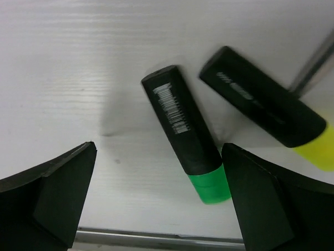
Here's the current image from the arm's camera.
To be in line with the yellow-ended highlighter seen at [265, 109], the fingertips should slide 5.8 centimetres right.
